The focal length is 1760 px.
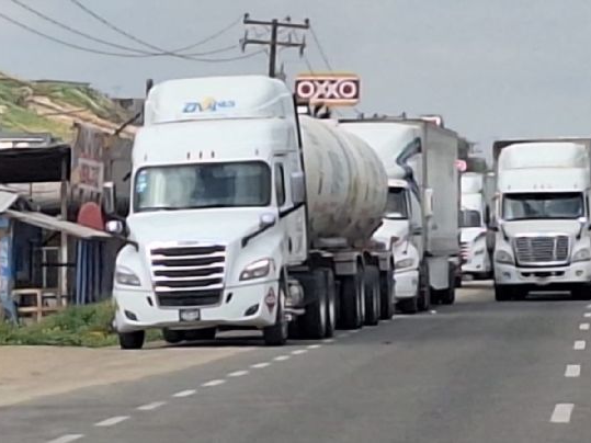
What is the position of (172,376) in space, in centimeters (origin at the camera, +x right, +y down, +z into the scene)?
(-154, 194, 2212)

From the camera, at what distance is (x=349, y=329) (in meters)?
33.7

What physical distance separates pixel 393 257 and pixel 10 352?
45.4ft

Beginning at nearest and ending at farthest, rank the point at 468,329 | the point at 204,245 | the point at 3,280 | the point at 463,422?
1. the point at 463,422
2. the point at 204,245
3. the point at 468,329
4. the point at 3,280

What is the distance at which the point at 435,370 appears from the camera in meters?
22.1

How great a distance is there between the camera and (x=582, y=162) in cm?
4597

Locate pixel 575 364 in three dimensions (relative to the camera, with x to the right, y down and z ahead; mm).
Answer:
(3599, 1842, 22675)

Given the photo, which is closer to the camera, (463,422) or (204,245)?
(463,422)

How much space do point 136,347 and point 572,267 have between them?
64.3ft

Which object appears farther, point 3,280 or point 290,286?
point 3,280

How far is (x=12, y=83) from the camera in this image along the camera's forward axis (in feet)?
261

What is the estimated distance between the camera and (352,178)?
32.8m

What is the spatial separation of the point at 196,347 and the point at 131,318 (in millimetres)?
2130

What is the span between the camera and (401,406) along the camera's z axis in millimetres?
17410

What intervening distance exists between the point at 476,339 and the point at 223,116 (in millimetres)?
5476

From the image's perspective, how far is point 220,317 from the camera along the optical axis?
26.5 m

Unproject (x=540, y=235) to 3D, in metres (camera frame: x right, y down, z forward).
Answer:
(6.26, 0.35, 45.14)

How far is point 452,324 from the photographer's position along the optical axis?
112 ft

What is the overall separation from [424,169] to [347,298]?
31.1 feet

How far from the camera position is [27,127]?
69.8 m

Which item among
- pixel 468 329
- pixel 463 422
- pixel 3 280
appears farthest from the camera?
pixel 3 280

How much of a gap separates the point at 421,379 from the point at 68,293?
23.2 metres

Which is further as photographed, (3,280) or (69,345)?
(3,280)
